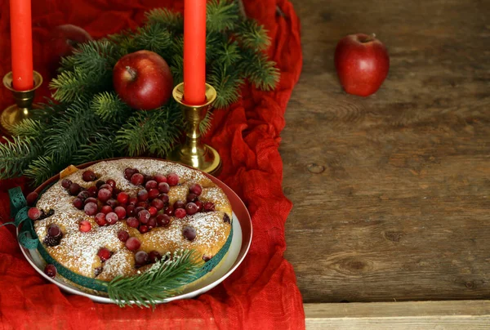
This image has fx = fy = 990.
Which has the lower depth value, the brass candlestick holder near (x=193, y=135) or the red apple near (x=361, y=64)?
the brass candlestick holder
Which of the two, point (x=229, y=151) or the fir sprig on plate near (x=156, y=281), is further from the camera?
point (x=229, y=151)
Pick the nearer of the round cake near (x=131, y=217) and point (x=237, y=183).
the round cake near (x=131, y=217)
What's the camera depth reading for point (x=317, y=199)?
approximately 1204 millimetres
